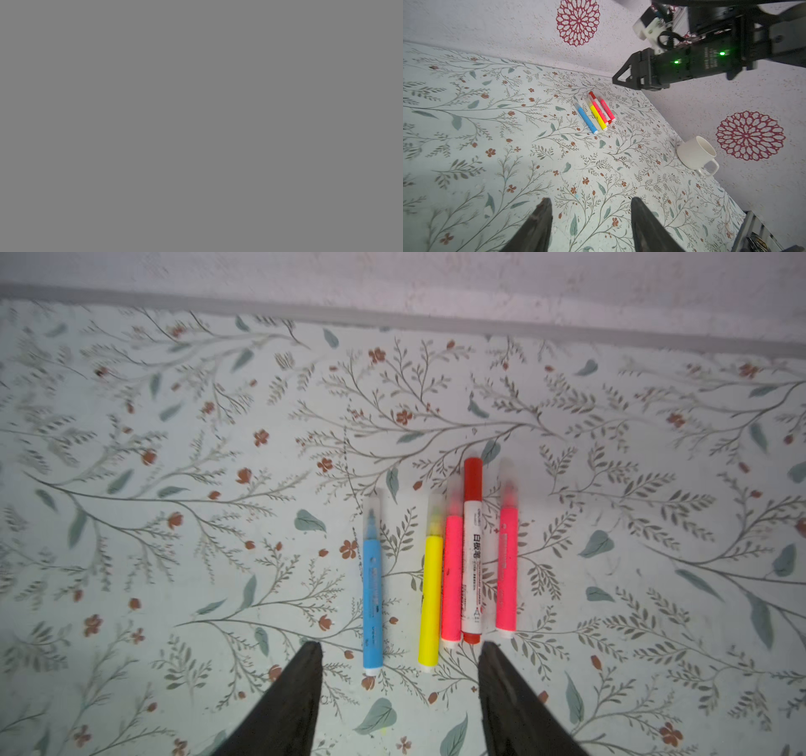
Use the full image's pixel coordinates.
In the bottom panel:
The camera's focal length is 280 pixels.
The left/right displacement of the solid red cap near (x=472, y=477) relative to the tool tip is 0.067m right.
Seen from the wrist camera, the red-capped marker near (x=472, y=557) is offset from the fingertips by 0.062m right.
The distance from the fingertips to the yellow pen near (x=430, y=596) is 0.139m.
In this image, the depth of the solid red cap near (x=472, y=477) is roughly 0.249m.
